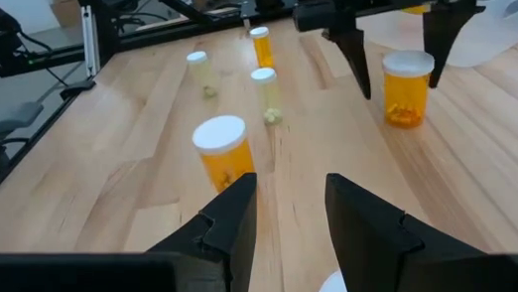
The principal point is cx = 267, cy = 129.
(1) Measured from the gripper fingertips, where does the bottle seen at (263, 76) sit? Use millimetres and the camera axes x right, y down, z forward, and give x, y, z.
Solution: [-13, -73, 231]
